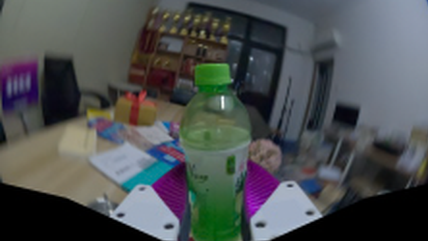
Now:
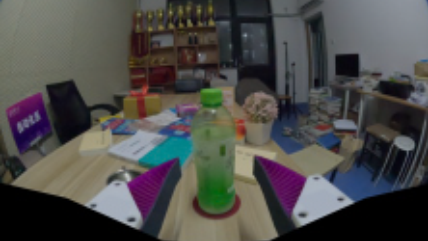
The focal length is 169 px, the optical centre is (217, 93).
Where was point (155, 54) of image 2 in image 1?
[160, 55]
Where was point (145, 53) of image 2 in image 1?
[151, 51]
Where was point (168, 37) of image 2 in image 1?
[178, 42]
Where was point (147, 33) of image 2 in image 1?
[158, 32]
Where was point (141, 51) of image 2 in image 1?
[147, 48]
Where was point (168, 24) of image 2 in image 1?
[182, 29]
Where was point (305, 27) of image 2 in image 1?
[313, 68]
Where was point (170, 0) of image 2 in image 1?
[190, 6]
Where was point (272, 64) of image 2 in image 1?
[272, 96]
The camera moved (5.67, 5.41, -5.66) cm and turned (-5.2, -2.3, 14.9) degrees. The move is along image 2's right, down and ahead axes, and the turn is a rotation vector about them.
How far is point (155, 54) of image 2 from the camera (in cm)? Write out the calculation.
In image 1: (160, 55)
Lens distortion: small
Without the rotation = (160, 55) rotated by (5.2, 2.3, -14.9) degrees = (156, 55)
Shift in x = 156 - 155 = 1 px, too small to triangulate
Depth by eye ≈ 320.9 cm
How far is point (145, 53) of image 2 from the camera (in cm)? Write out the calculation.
In image 1: (151, 51)
Lens distortion: too large to triangulate
Depth by eye ≈ 307.6 cm
